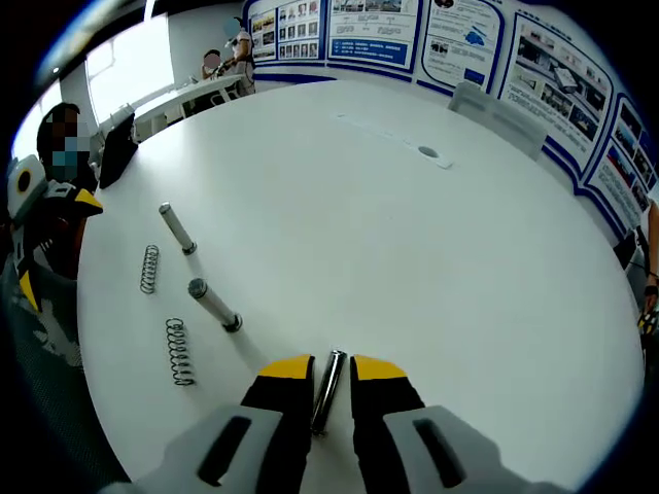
Seen from the camera, the spot at (442, 328) lies further off than the fallen pin near (328, 386) by about 3.3 centimetres.
Measured from the camera, the spot at (252, 372) is 12.7 centimetres away.
Of the spot at (278, 172) and the spot at (316, 99), the one sitting further away is the spot at (316, 99).
The distance between the lens and the spot at (514, 205) is 27.0 centimetres.
